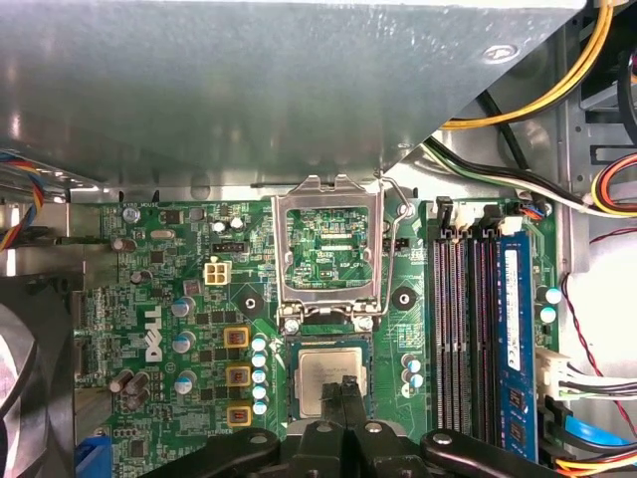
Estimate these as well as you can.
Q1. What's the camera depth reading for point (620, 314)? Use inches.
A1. 8 inches.

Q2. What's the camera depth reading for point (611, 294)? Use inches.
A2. 8 inches.

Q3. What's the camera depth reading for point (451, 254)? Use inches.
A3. 8 inches.

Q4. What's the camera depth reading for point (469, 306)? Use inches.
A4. 8 inches.

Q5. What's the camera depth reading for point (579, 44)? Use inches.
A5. 8 inches.

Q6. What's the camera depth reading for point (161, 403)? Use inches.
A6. 7 inches.

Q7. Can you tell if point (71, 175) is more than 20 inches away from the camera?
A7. Nope.

